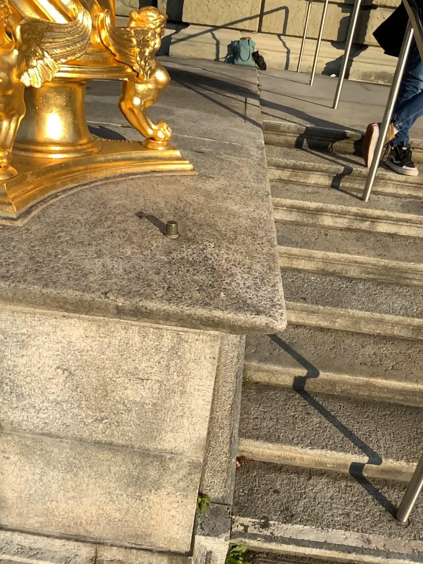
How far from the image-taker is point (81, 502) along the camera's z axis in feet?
4.52

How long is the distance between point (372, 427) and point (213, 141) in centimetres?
140

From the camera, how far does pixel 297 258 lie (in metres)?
2.40

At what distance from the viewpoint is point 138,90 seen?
4.75 feet

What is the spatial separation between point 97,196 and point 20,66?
37cm

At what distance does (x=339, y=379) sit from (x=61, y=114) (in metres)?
1.48

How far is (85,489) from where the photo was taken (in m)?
1.35

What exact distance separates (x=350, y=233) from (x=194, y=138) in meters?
1.03

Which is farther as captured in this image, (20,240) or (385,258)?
(385,258)

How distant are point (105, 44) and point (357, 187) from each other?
1.93m

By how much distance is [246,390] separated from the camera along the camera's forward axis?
203 centimetres

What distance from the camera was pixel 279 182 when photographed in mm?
2812

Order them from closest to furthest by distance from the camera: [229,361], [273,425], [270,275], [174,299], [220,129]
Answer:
[174,299] → [270,275] → [229,361] → [273,425] → [220,129]

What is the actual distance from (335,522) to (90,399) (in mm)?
1027

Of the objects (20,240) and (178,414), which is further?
(178,414)

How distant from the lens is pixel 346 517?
166 cm

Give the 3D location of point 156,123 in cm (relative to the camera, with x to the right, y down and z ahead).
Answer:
(-20, -56, 172)

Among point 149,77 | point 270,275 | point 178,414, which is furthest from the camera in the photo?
point 149,77

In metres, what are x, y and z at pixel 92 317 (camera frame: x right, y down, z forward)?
(-0.26, 0.09, 1.05)

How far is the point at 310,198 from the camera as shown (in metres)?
2.71

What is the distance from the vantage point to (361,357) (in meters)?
2.09

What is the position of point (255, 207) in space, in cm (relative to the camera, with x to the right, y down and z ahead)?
(14, -21, 142)

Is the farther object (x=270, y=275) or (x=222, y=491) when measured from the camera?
(x=222, y=491)
